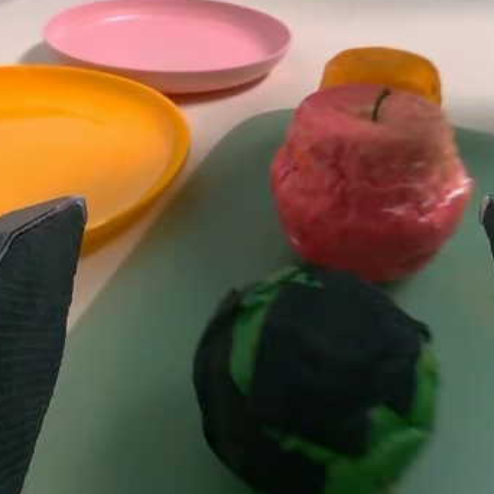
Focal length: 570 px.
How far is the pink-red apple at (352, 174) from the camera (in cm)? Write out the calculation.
Real span: about 7.6 cm
Endpoints: (279, 150), (464, 211)
Apparent span = sqrt((464 - 279)^2 + (211 - 150)^2) = 195 px
Distance = focal length * real span / apparent span = 570 * 7.6 / 195 = 22.2 cm
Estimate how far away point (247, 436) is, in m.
0.138
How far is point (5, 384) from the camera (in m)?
0.069
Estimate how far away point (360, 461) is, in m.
0.131
